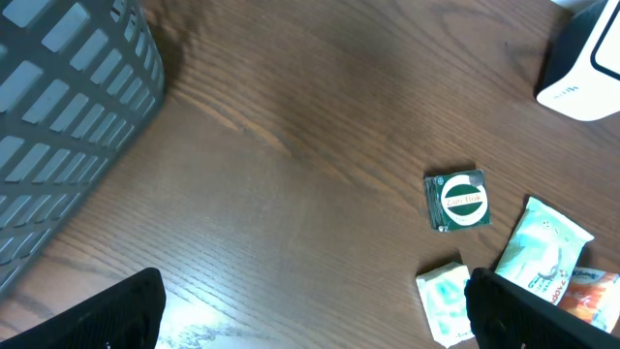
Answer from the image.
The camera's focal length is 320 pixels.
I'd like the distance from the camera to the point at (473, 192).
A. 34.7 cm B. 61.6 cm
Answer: A
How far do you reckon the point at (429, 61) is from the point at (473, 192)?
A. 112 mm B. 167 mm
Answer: B
